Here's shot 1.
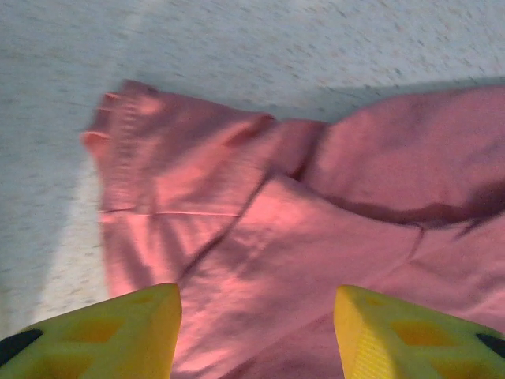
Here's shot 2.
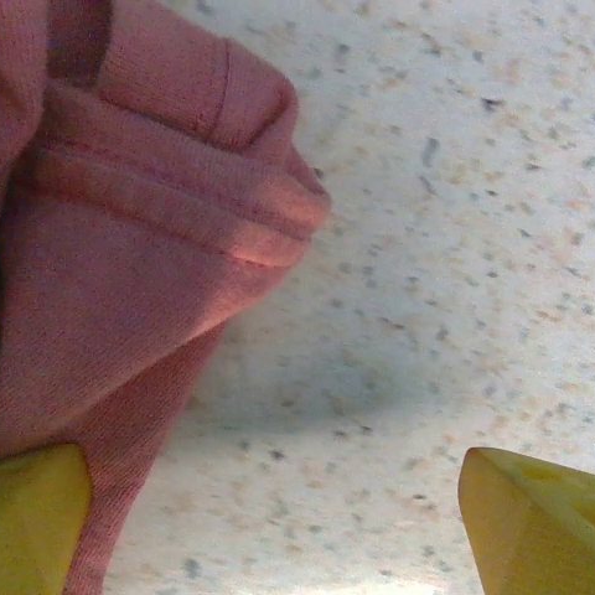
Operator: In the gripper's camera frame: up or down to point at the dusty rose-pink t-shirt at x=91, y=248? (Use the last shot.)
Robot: up
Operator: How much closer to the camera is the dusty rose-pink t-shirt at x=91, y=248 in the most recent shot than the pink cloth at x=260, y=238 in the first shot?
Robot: 118 mm
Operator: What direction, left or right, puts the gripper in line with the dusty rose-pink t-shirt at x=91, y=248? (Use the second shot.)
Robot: left
